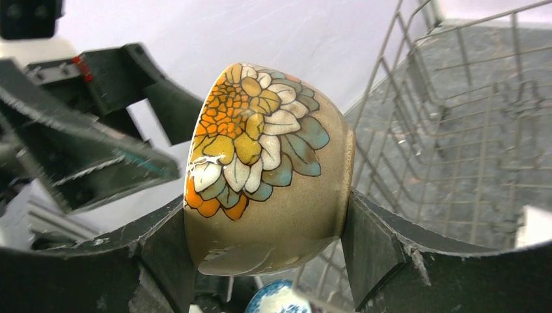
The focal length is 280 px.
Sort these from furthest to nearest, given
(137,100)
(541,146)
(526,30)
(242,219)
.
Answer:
(526,30), (541,146), (137,100), (242,219)

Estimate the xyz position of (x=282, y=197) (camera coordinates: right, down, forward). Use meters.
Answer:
(0.003, 0.015, 0.107)

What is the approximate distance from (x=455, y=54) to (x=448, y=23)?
14.9 cm

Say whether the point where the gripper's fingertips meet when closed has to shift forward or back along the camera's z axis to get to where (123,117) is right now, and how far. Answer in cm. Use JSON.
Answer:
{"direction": "forward", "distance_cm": 10.1}

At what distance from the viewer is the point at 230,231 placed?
0.342 ft

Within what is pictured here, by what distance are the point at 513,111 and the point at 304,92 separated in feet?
1.62

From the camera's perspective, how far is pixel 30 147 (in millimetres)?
168

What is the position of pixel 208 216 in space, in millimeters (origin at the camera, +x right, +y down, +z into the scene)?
(-24, 22, 104)

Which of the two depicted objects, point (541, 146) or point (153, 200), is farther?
point (153, 200)

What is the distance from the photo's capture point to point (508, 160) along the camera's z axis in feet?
1.34

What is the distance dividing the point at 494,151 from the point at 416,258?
0.48m

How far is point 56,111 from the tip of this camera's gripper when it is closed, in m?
0.14

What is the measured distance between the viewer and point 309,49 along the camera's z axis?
0.68m

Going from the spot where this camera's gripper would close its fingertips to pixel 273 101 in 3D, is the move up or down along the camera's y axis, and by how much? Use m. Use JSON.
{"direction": "up", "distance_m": 0.040}

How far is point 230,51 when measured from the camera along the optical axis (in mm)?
619

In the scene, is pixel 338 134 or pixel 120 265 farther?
pixel 338 134

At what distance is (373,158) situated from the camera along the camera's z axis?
56.5 centimetres

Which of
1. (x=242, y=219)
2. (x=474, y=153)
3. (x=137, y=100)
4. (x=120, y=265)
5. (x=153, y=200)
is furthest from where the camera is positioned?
(x=153, y=200)

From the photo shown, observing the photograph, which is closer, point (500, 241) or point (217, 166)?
point (217, 166)

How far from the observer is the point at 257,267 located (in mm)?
116

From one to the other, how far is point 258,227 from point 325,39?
0.67m

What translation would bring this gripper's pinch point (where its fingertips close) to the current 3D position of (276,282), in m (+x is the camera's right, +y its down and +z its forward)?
(0.005, 0.164, 0.258)

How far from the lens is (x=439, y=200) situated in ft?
1.43

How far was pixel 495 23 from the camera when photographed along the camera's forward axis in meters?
0.59

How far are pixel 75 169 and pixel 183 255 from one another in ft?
0.43

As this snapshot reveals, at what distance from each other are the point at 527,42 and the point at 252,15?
53.0cm

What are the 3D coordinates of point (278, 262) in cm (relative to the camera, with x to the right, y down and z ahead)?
(0.1, 4.3, 11.6)
